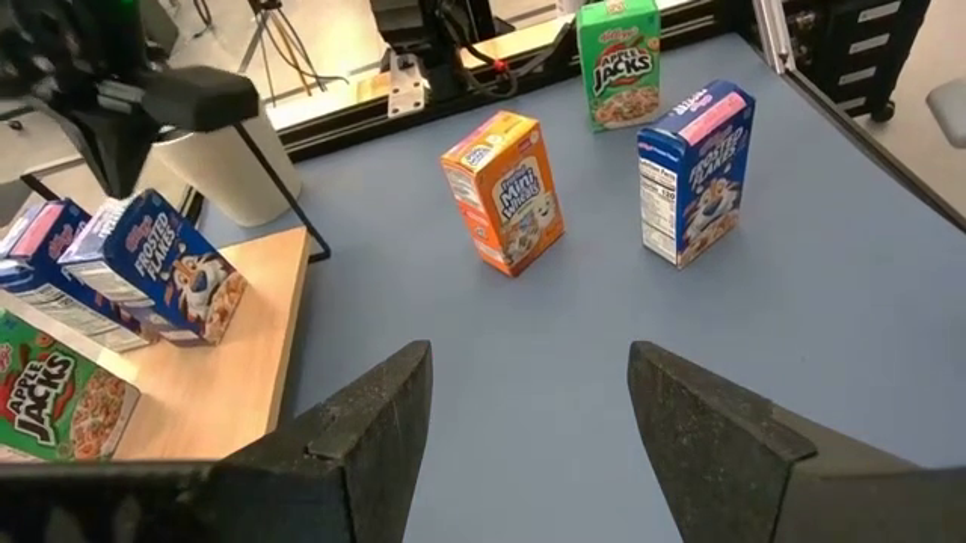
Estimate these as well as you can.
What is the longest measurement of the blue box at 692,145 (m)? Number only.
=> 0.133
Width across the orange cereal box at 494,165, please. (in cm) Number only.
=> 8.1
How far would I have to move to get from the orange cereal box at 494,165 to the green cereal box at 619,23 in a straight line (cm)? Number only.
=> 20.8
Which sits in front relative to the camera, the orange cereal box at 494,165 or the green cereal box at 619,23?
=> orange cereal box
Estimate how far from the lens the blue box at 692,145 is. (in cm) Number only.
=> 31.5
